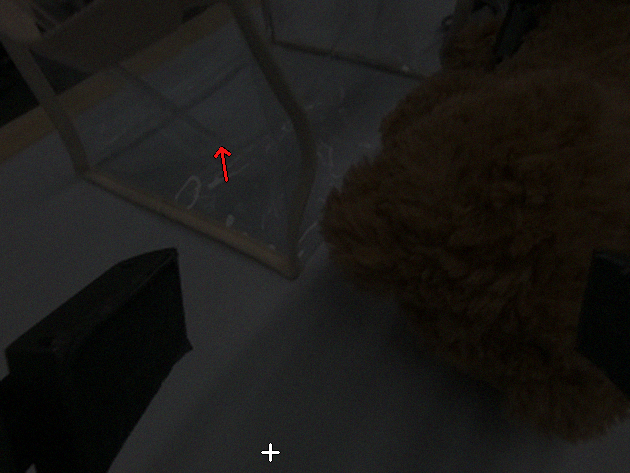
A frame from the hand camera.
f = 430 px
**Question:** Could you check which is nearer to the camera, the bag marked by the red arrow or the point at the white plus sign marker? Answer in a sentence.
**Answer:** The closer one is the point at the white plus sign marker.

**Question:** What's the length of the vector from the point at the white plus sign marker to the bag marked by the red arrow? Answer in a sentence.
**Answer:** I'd say 0.233 meters.

